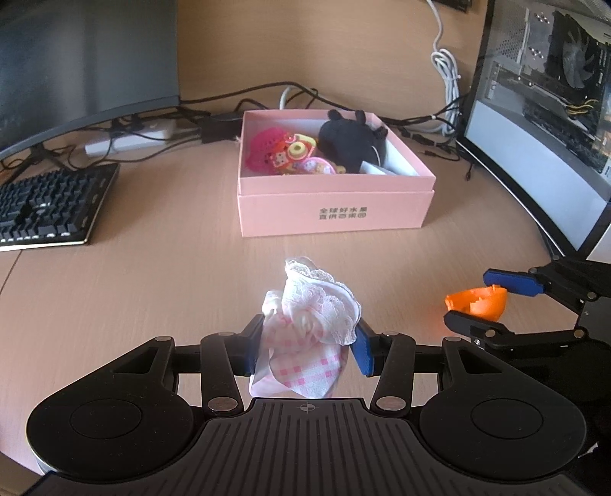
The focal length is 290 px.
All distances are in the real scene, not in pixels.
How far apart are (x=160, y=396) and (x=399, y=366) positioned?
0.067 metres

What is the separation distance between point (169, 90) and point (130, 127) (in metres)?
0.161

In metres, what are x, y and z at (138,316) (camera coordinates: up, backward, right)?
(-0.055, -0.212, -0.144)

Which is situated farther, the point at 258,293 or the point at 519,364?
the point at 258,293

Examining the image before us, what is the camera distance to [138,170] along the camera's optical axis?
375 mm

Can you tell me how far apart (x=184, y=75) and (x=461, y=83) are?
549 millimetres

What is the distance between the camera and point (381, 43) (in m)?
0.411

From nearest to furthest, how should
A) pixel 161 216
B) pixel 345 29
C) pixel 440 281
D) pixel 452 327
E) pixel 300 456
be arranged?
pixel 300 456, pixel 452 327, pixel 440 281, pixel 161 216, pixel 345 29

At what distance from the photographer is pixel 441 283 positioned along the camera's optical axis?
0.848 feet

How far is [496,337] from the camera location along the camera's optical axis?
145 mm

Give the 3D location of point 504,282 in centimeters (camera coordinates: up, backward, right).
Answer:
(-2.5, -19.6, 16.5)

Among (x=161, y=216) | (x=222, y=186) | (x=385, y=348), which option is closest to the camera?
(x=385, y=348)

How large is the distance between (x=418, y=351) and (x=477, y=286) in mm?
216

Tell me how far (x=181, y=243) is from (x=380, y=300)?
202 mm

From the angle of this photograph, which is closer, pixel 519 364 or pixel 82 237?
pixel 519 364

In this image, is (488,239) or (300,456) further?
(488,239)

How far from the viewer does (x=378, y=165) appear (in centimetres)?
35.9

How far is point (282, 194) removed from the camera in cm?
25.2

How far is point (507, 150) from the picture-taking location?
0.369 metres

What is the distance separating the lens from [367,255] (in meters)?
0.279

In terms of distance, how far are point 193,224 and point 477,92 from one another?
1.740 feet

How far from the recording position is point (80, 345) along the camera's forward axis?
182mm

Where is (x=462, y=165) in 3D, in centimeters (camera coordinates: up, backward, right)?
(16.2, -45.6, 29.0)
